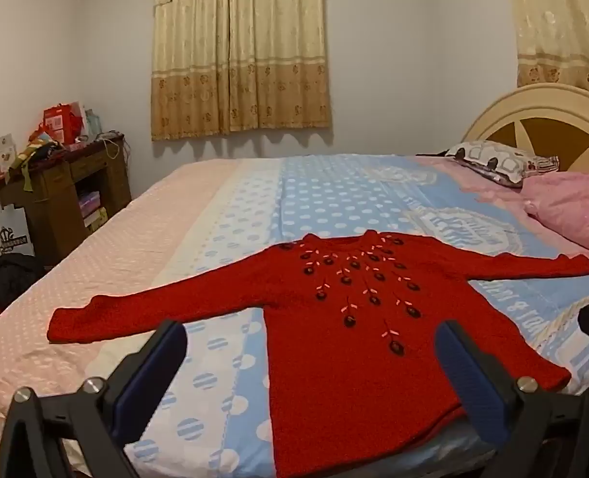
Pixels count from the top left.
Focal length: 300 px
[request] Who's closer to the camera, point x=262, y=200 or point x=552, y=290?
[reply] point x=552, y=290
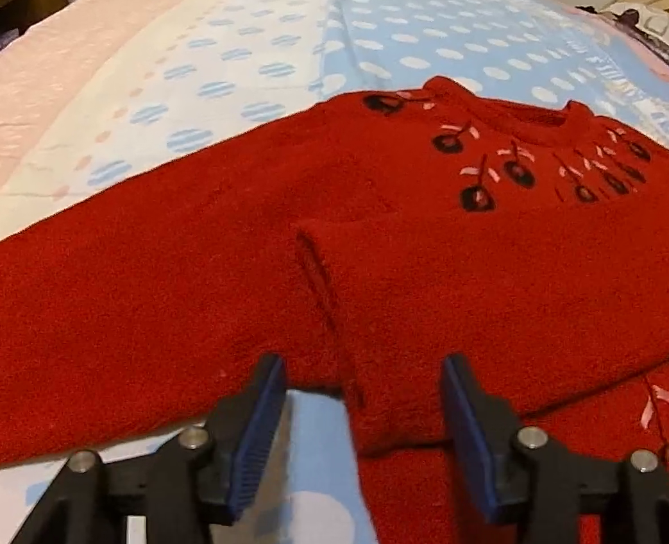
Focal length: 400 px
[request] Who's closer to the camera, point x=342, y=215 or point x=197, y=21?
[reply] point x=342, y=215
